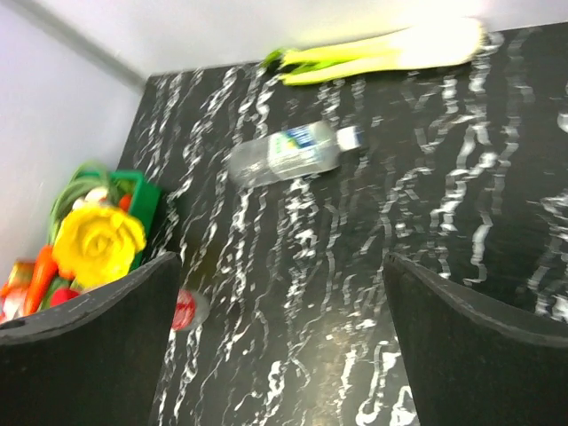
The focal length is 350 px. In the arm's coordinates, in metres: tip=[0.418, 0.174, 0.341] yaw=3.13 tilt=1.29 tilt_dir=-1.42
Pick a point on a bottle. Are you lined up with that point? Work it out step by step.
Bottle: at (304, 150)
Where the gripper would land, going straight down: (419, 318)
Error right in the picture ≈ -0.107 m
Error up in the picture ≈ 0.224 m
Picture right, in the arm's axes = (cos(yaw), sin(yaw)) = (cos(3.13), sin(3.13)) = (-1.000, 0.012)
Picture up, in the arm's axes = (-sin(yaw), cos(yaw)) = (-0.012, -1.000)
Move = error right × picture right + error up × picture up = -0.107 × (-1.000, 0.012) + 0.224 × (-0.012, -1.000) = (0.104, -0.225) m
Goal = tip + move = (0.418, 0.174) + (0.104, -0.225) = (0.522, -0.051) m
Distance to move = √(0.104² + (-0.225)²) = 0.248 m
Lined up (within 0.02 m)? 0.248 ≥ 0.02, so no
